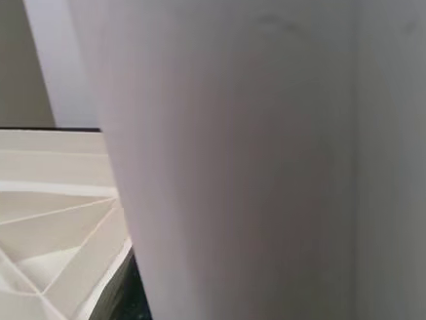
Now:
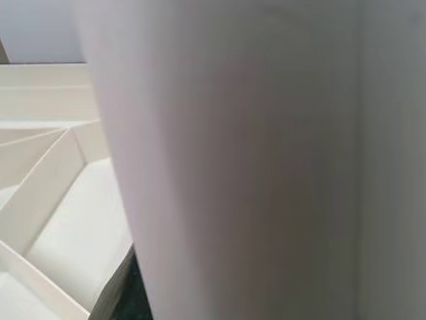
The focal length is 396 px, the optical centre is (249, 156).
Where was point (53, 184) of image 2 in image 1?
[103, 250]
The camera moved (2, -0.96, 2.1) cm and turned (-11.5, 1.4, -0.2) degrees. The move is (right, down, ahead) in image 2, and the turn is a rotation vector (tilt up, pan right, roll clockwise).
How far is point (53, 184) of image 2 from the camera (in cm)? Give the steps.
In image 1: (103, 250)
Lens distortion: small
With the camera's turn undone = (103, 250) rotated by (11.5, -1.4, 0.2) degrees = (96, 169)
Disparity in x = 96 − 53 = 43 px
Pixels from centre = 96 − 249 = -153 px
Depth = (focal length × move right − pixels from centre × move ahead) ÷ disparity = (396 × 2 − (-153) × 2.1) ÷ 43 = (792 − (-321.3)) ÷ 43 = 1113.3 ÷ 43 = 25.9 cm
